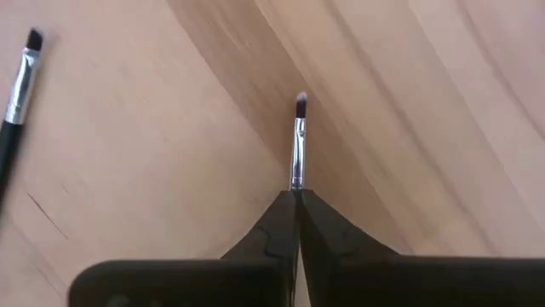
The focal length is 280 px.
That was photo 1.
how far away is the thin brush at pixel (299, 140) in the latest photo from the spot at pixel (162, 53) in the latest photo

As the crow flies, the spot at pixel (162, 53) in the latest photo to the thin brush at pixel (299, 140) in the latest photo is 6.3 centimeters.

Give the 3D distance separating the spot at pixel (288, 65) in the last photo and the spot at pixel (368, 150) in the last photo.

The vector from the spot at pixel (288, 65) in the last photo to the spot at pixel (368, 150) in the last photo has a length of 4.5 centimeters.

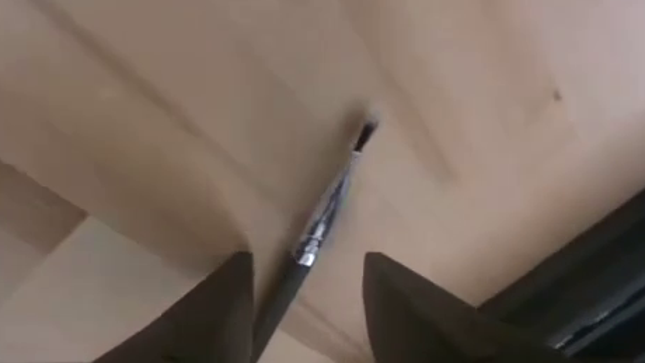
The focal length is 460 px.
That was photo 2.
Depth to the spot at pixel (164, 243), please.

The spot at pixel (164, 243) is at a depth of 10.2 centimeters.

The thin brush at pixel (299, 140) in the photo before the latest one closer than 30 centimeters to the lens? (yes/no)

Yes

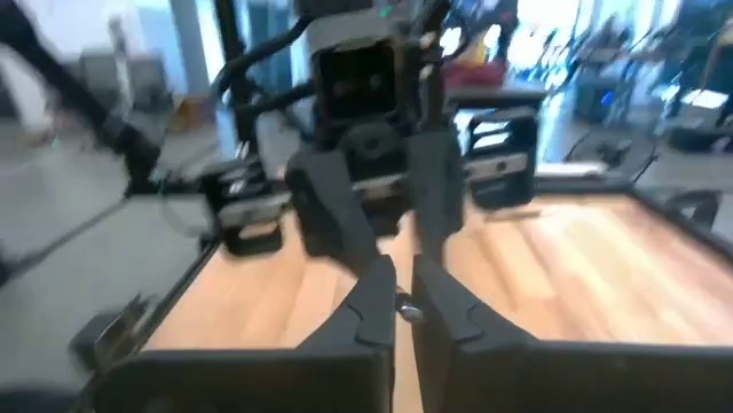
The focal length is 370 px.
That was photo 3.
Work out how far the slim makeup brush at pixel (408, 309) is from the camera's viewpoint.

The estimated depth of the slim makeup brush at pixel (408, 309) from the camera is 9.0 centimeters.

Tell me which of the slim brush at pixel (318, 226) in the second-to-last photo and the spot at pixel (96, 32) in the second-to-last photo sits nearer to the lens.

When the slim brush at pixel (318, 226) in the second-to-last photo and the spot at pixel (96, 32) in the second-to-last photo are compared by distance to the camera, the closer is the spot at pixel (96, 32) in the second-to-last photo.

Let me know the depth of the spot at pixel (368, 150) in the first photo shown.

The picture puts the spot at pixel (368, 150) in the first photo shown at a depth of 10.8 centimeters.

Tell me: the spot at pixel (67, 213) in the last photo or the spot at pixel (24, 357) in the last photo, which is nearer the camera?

Of the spot at pixel (67, 213) in the last photo and the spot at pixel (24, 357) in the last photo, the lower depth value goes to the spot at pixel (24, 357) in the last photo.

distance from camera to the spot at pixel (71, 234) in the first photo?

The spot at pixel (71, 234) in the first photo sits 12.0 centimeters from the camera.

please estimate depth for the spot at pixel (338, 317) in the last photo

The distance between the lens and the spot at pixel (338, 317) in the last photo is 6.8 centimeters.

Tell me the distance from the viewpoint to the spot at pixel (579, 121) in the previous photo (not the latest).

From the look of it, the spot at pixel (579, 121) in the previous photo (not the latest) is 13.3 centimeters from the camera.

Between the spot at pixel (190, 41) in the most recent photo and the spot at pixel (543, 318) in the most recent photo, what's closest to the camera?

In the depth comparison of the spot at pixel (190, 41) in the most recent photo and the spot at pixel (543, 318) in the most recent photo, the closer one is the spot at pixel (543, 318) in the most recent photo.

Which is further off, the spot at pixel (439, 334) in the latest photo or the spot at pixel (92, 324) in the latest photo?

Between the spot at pixel (439, 334) in the latest photo and the spot at pixel (92, 324) in the latest photo, the greater distance from the camera belongs to the spot at pixel (92, 324) in the latest photo.

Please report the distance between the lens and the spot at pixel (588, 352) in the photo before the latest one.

Relative to the camera, the spot at pixel (588, 352) in the photo before the latest one sits at a depth of 17.5 centimeters.

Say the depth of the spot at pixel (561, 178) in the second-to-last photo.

The camera's distance to the spot at pixel (561, 178) in the second-to-last photo comes out to 14.3 centimeters.

